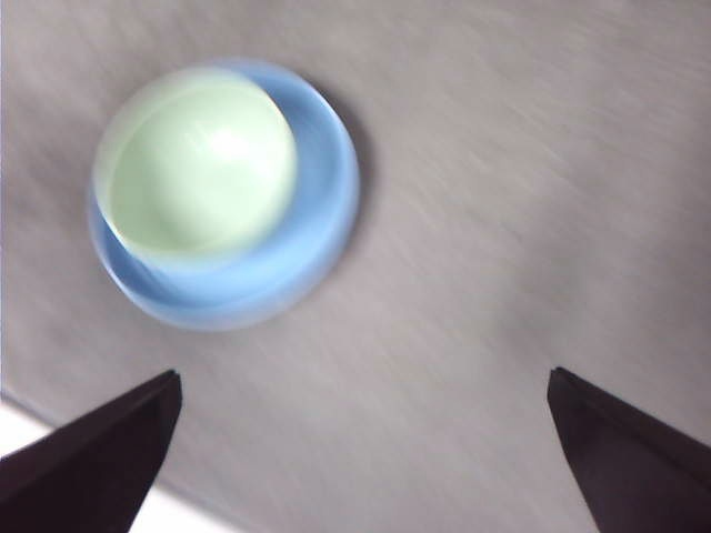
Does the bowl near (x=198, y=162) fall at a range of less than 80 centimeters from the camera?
yep
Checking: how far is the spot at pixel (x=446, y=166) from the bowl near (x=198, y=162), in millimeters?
192 millimeters
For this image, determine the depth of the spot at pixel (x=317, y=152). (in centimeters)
36.6 centimeters
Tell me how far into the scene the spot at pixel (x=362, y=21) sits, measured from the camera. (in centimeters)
40.2 centimeters
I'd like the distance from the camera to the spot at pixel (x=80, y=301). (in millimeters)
401 millimeters
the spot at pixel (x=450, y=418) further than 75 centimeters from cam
nope
